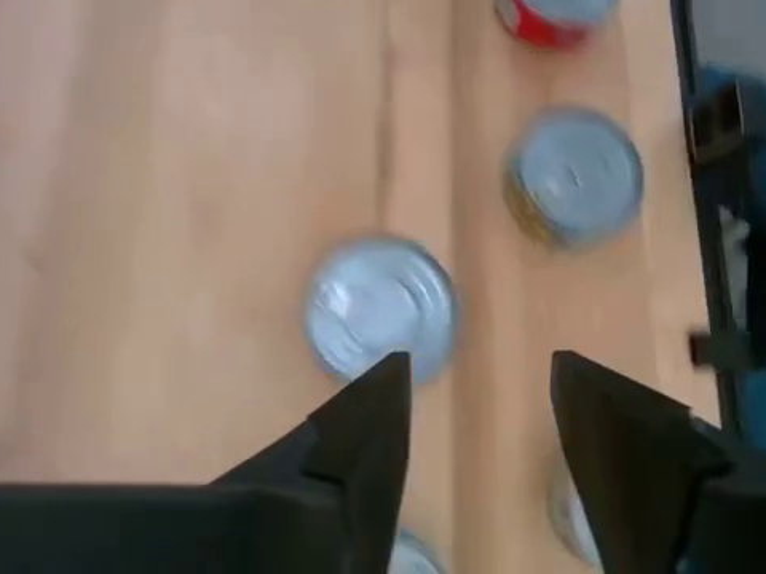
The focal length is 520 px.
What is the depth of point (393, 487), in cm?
8.8
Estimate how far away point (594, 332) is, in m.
0.34
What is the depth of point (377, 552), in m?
0.08
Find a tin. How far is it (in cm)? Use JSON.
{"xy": [548, 23], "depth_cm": 35.3}
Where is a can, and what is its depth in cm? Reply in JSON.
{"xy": [573, 169], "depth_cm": 32.5}
